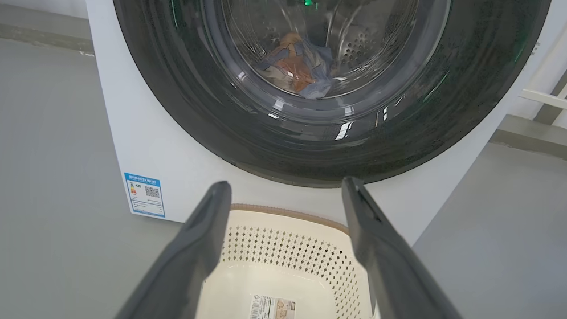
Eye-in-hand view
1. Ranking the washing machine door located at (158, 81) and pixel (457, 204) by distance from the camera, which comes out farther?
It would be pixel (457, 204).
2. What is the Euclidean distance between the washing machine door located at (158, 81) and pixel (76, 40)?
approx 98.1 centimeters
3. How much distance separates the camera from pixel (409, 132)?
Roughly 36.8 centimeters.
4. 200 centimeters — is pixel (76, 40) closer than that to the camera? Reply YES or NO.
YES
